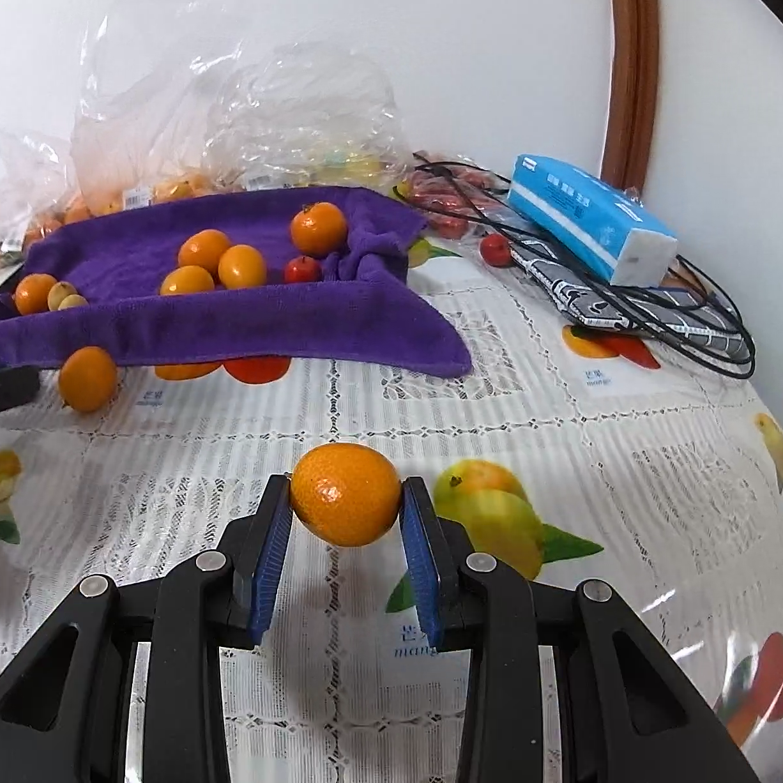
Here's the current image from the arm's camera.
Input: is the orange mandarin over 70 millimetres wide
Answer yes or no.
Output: No.
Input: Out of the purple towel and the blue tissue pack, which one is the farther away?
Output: The blue tissue pack is the farther one.
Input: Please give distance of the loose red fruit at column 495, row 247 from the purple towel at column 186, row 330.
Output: I'd say 240 millimetres.
